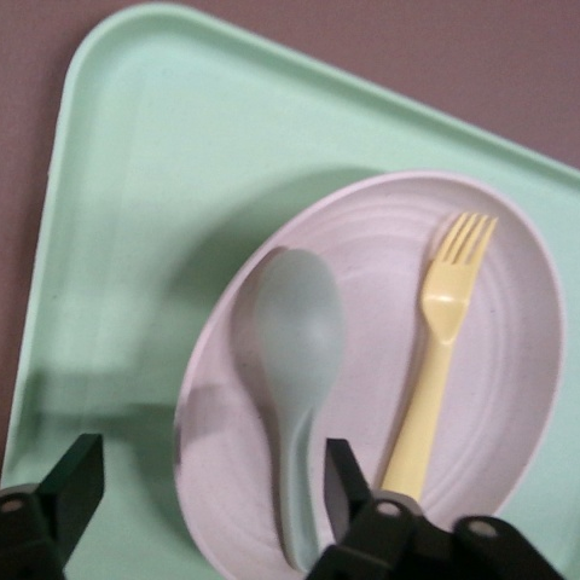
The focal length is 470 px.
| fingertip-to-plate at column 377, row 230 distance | 11.4 centimetres. |
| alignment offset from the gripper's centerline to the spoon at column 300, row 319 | 3.2 centimetres right and 5.1 centimetres up. |
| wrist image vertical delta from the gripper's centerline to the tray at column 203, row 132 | 11.9 centimetres up. |
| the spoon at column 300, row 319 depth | 17.9 centimetres. |
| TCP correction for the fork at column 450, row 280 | 10.3 centimetres right and 6.4 centimetres up. |
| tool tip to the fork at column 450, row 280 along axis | 5.2 centimetres. |
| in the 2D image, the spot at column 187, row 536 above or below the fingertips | Below. |
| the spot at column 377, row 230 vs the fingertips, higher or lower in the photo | Higher. |
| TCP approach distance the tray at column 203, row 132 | 1.2 centimetres. |
